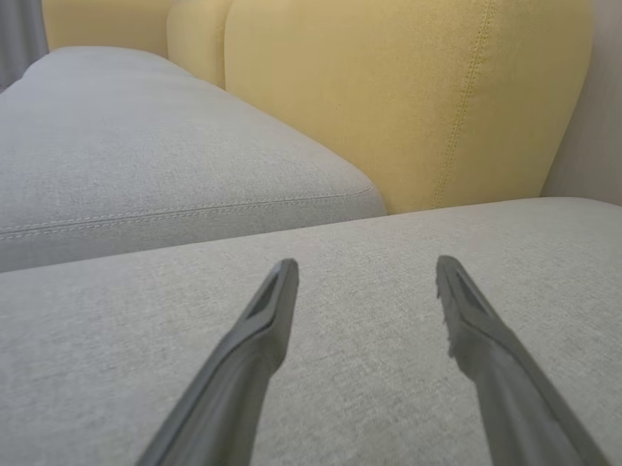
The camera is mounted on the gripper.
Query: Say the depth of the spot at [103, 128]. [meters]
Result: 0.497 m.
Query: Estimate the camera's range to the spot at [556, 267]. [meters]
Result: 0.227 m.
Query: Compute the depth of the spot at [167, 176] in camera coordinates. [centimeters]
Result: 41.1 cm.
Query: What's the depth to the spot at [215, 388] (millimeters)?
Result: 67 mm.
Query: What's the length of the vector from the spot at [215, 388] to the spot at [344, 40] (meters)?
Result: 0.693 m.
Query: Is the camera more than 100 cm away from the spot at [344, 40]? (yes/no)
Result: No.
